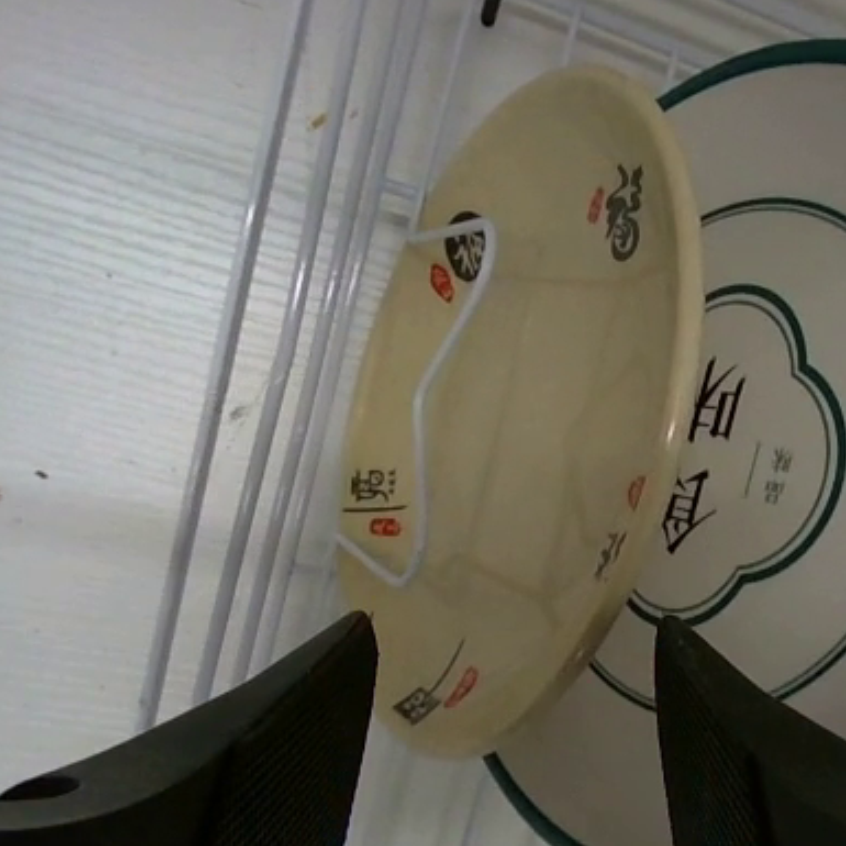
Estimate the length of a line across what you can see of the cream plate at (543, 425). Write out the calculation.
Physical size ≈ 14.1 cm
Edges: (428, 749), (612, 73)
Size in the image = √((612 - 428)² + (749 - 73)²) = 701 px
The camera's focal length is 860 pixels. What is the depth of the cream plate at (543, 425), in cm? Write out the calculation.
Depth = focal length · physical size / size in the image = 860 · 14.1 / 701 = 17.3 cm
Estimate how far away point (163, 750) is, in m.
0.087
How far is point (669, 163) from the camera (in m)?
0.145
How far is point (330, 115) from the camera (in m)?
0.252
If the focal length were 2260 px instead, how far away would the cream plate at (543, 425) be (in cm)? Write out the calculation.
Depth = focal length · physical size / size in the image = 2260 · 14.1 / 701 = 45.5 cm
